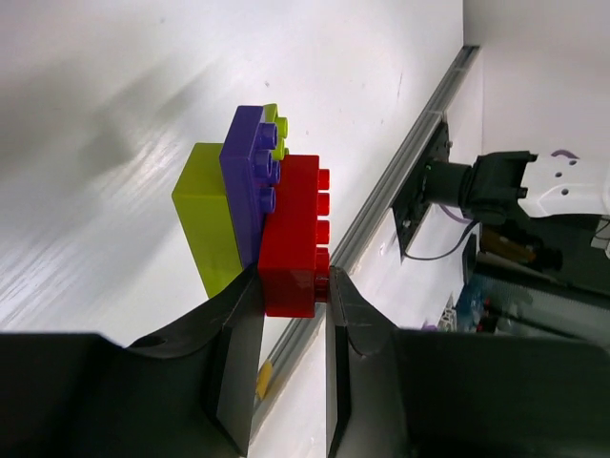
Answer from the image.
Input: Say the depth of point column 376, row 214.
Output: approx. 46.1 cm
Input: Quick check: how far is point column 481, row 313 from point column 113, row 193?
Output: approx. 467.3 cm
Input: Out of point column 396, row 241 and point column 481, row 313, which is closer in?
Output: point column 396, row 241
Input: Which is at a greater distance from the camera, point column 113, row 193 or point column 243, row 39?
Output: point column 243, row 39
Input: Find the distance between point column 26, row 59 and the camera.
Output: approx. 15.5 cm
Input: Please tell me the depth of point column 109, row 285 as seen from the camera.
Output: approx. 20.7 cm
